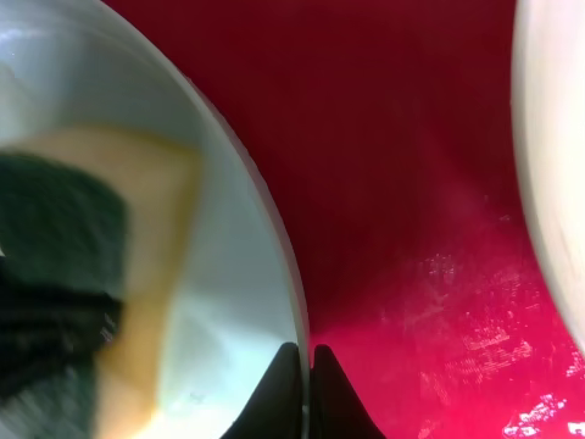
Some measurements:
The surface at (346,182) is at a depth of 3.7 inches.
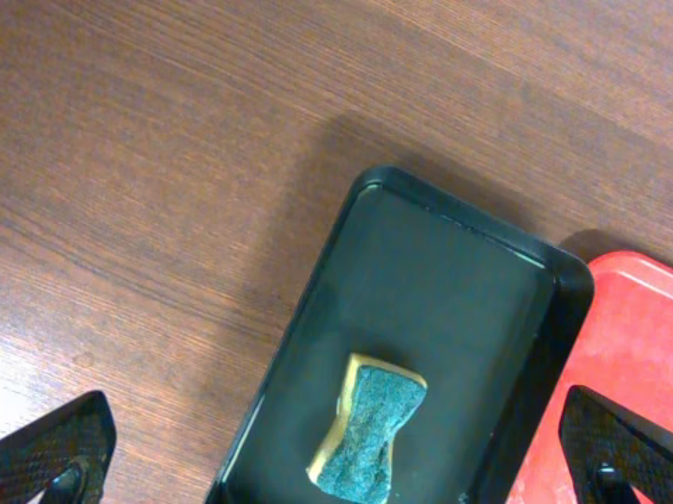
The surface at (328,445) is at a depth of 12.5 inches.
